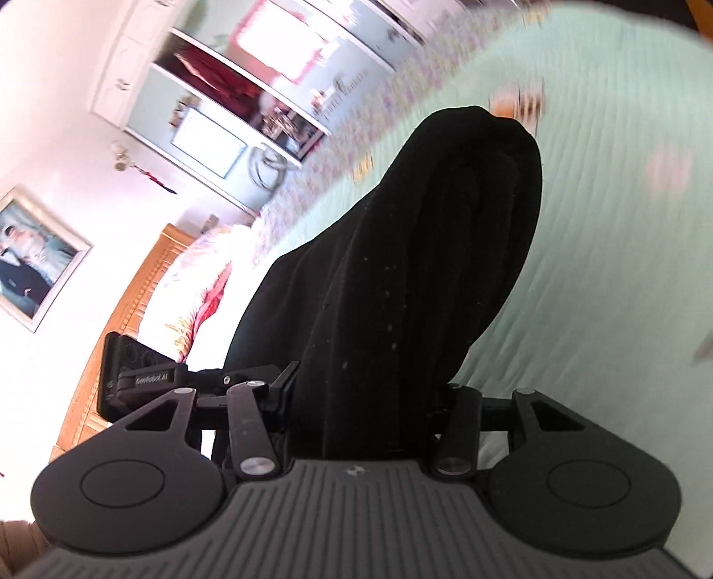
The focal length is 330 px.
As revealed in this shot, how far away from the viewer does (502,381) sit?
217mm

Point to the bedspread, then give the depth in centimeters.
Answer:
(624,223), 18.4 centimeters

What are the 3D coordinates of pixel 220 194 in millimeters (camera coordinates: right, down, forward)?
(-1306, -911, 2828)

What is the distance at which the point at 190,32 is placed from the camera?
1.701m

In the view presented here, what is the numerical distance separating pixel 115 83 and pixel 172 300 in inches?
91.12

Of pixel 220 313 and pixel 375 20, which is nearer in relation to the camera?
pixel 220 313

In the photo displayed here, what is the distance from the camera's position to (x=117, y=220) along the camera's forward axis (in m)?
1.937

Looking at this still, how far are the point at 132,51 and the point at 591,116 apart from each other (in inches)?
124.41

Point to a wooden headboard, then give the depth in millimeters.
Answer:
(129,306), 1620 millimeters

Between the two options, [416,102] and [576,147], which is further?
[416,102]

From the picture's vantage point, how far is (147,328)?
1354mm

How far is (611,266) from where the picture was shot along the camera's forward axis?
18.3 centimetres

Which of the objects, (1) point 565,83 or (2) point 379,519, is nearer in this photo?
(2) point 379,519

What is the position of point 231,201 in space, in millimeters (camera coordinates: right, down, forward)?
(-1215, -861, 2917)

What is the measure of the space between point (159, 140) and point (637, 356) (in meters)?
3.321

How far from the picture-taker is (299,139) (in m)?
2.508

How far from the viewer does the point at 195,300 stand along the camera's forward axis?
152.3 cm

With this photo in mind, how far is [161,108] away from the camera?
2.168 m

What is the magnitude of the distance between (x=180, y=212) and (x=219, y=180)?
53.6 cm
